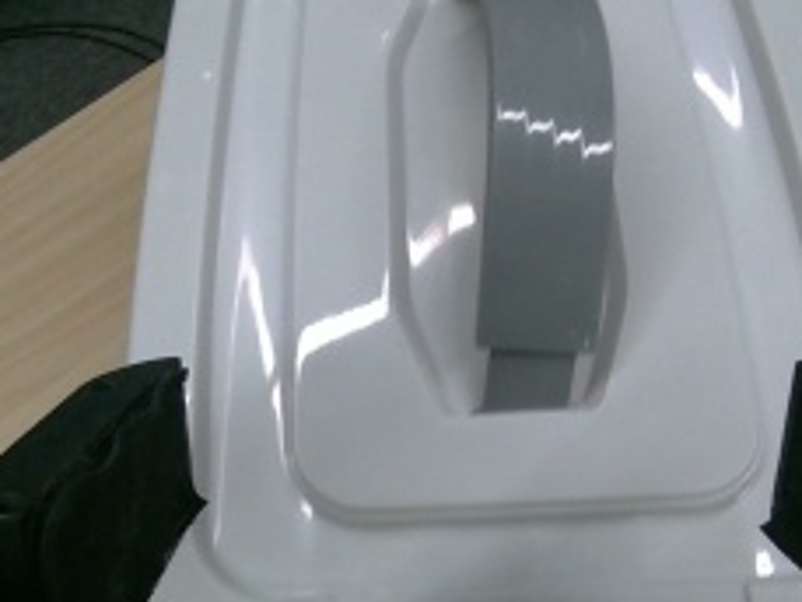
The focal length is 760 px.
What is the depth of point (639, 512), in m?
0.16
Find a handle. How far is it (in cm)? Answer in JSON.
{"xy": [541, 169], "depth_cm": 14.8}
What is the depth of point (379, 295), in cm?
17.5
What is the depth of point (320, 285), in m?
0.18
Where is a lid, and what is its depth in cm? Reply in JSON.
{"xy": [253, 295], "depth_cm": 17.5}
